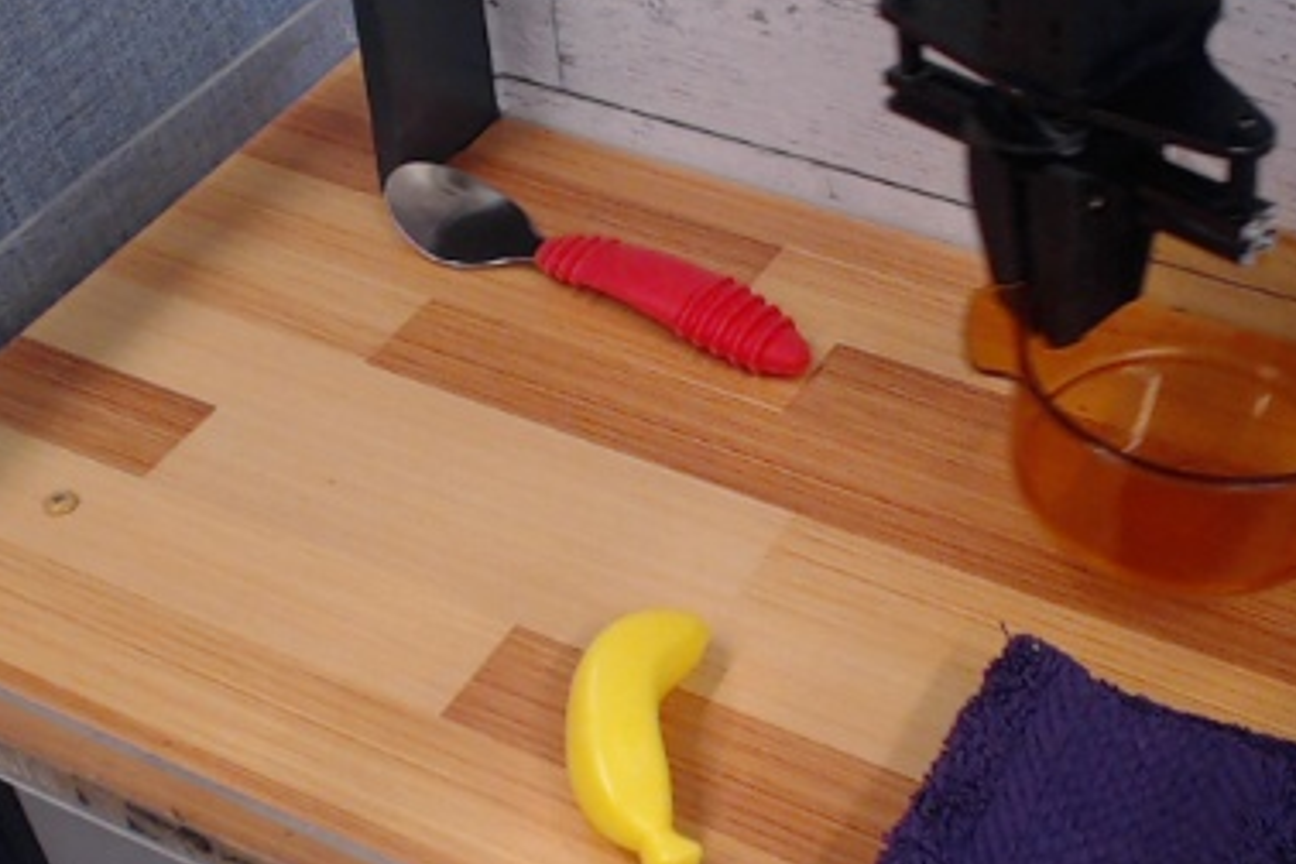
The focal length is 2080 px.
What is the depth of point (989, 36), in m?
0.428
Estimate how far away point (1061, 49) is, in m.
0.414
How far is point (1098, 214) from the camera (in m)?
0.431
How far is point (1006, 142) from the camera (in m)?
0.444
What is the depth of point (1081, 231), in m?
0.436
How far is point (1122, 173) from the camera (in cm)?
42.9
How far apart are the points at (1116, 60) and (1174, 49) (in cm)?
1.6
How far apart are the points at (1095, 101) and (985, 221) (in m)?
0.048
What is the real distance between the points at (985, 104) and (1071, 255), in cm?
3.8
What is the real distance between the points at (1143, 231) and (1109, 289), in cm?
1.5
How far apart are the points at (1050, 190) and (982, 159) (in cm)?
2.0
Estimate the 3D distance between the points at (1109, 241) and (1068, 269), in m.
0.013
